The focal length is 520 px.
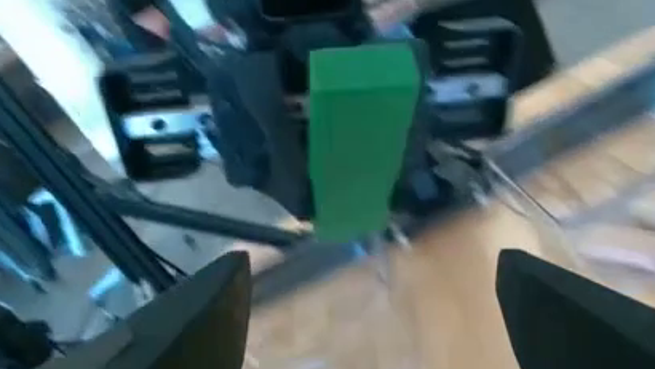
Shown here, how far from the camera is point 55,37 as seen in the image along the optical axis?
431.6cm

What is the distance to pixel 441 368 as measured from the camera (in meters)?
0.446

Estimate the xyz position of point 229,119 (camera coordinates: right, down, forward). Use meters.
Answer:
(-0.042, -0.028, 0.224)

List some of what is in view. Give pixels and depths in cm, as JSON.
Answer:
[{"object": "green block", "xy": [360, 138], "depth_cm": 16.9}]

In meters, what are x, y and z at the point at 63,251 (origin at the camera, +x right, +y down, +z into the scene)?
(-1.329, 0.337, 2.598)

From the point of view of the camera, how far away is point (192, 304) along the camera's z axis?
77 millimetres

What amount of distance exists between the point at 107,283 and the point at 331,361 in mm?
2806

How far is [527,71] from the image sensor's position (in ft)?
7.810

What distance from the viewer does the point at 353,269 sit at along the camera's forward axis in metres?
0.628

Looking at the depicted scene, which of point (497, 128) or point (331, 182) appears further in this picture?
point (497, 128)

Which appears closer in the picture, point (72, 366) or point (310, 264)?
point (72, 366)

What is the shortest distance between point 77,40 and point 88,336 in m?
2.786

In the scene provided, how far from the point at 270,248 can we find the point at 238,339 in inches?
23.59

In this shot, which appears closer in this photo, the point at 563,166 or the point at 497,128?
the point at 497,128

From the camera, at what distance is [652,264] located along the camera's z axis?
16.20 inches

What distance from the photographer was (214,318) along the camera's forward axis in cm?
7.9

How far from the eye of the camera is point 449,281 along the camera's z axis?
52.7cm

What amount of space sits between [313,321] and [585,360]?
1.730 ft
